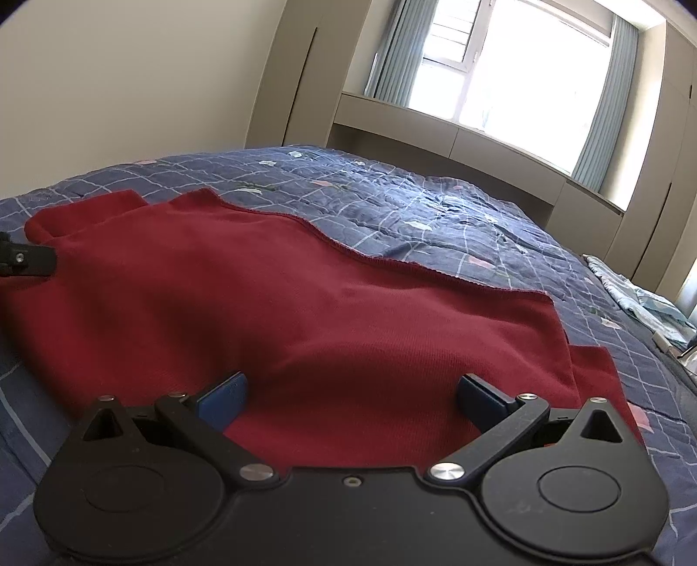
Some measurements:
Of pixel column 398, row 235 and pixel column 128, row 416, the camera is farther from pixel column 398, row 235.
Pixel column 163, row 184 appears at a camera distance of 39 centimeters.
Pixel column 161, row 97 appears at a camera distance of 105 centimeters.
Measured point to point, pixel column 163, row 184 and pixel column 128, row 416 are 43 centimeters apart.
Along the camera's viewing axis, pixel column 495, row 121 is 192 centimeters out.
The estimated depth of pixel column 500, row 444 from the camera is 6 centimeters.
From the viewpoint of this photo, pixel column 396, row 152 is 182 centimeters away.
